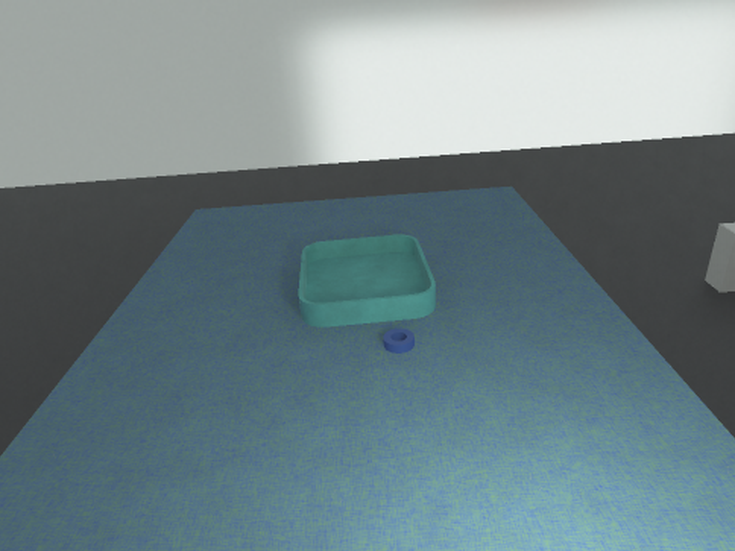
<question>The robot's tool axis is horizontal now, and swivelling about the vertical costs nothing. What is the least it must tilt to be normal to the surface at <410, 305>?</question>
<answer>0°</answer>
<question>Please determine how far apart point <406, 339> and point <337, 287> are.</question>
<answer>29.6 centimeters</answer>
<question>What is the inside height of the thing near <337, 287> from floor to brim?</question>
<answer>4.6 centimeters</answer>
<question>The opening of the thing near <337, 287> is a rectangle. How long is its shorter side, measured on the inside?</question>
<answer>28.3 centimeters</answer>
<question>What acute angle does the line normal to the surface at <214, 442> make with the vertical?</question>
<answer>0°</answer>
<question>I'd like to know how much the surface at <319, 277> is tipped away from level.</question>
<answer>0°</answer>
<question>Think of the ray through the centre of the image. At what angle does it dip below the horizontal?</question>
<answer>26°</answer>
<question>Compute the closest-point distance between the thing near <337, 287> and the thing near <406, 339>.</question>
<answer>6.3 centimeters</answer>
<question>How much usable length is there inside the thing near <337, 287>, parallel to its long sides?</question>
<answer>33.3 centimeters</answer>
